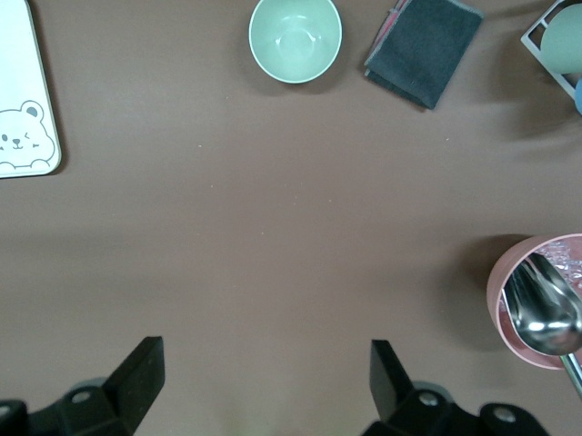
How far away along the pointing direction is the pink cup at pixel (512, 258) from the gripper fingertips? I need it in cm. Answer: ~30.2 centimetres
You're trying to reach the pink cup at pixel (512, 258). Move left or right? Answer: right
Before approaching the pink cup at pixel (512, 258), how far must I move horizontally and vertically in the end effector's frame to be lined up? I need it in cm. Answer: right by 30.9 centimetres / down by 2.8 centimetres
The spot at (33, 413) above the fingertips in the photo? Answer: no
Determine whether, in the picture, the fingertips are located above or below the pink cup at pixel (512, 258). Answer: below
